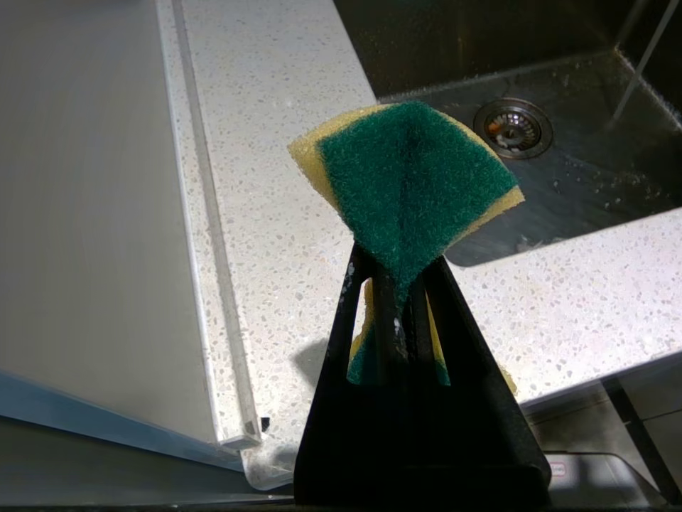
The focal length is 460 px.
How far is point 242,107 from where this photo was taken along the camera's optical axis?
0.418 m

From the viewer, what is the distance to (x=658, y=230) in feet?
1.069

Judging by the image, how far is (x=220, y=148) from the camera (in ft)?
1.295

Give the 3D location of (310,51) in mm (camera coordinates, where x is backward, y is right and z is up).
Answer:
(-453, -30, 199)

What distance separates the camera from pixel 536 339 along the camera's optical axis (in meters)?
0.297

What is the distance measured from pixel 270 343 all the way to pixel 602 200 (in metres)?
0.536

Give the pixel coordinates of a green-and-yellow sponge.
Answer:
(406, 175)

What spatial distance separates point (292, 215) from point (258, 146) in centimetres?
7.8

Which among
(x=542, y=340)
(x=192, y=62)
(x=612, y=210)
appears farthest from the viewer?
(x=612, y=210)

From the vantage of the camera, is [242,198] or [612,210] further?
[612,210]

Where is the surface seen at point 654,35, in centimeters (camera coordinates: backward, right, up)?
(-69.3, 48.1, 33.9)

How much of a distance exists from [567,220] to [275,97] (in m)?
0.423

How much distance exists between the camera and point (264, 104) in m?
0.419

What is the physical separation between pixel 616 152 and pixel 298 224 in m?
0.550

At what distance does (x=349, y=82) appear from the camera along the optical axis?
434 millimetres

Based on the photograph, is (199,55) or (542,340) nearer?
(542,340)

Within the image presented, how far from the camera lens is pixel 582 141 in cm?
67.9

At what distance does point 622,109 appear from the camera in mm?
703
